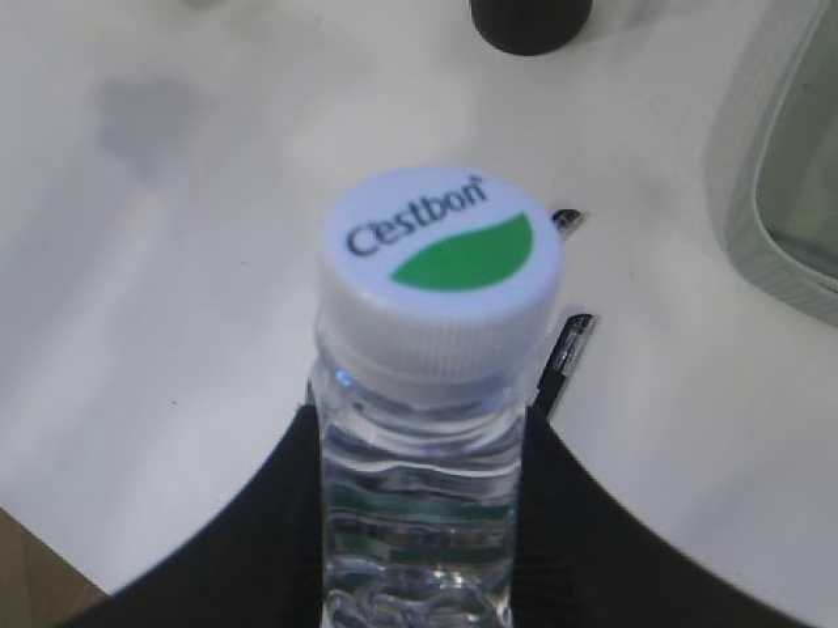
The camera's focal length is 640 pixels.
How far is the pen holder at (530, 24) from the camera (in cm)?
40.9
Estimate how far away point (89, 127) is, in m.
0.47
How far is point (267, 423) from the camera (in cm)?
40.3
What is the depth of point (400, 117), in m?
0.43
